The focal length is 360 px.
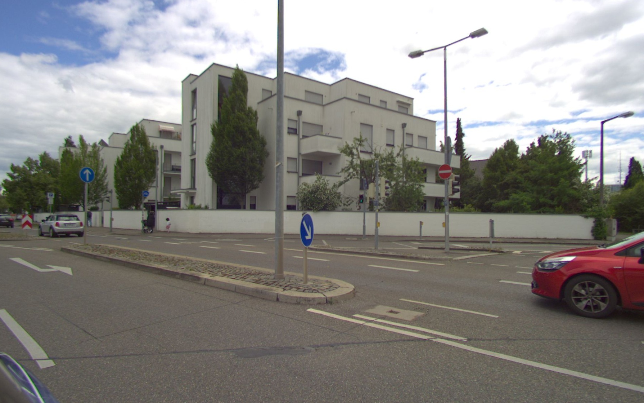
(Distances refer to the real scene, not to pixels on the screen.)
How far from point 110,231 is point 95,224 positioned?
9.95 metres

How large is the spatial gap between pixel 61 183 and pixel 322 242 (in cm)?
3831

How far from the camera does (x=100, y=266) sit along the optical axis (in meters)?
9.33

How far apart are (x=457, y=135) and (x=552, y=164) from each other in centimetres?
2704

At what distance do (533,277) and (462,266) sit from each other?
1.90 m

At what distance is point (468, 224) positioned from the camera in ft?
77.9

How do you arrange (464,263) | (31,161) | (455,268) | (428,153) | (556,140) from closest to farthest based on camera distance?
1. (455,268)
2. (464,263)
3. (556,140)
4. (428,153)
5. (31,161)

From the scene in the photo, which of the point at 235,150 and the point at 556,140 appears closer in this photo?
the point at 235,150

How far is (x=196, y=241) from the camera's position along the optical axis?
63.5 ft

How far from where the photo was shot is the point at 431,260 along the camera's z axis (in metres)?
11.7

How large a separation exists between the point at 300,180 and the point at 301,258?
16.6 m

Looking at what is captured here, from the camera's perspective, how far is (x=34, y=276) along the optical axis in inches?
316

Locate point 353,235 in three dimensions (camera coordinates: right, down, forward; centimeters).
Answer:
(207, 220, 2365)

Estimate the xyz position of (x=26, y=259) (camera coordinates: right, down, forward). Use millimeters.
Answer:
(-9021, 1726, 10795)

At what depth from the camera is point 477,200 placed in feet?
118

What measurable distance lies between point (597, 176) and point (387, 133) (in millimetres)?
14975

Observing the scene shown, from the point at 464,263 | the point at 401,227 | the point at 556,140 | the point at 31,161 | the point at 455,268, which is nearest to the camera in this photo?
the point at 455,268

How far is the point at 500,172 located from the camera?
110 ft

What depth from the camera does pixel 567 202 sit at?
2421cm

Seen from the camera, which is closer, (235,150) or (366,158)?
(235,150)

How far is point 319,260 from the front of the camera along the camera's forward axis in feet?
36.2

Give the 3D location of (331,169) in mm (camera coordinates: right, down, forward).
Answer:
(738, -2429, 28393)

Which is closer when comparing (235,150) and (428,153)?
(235,150)
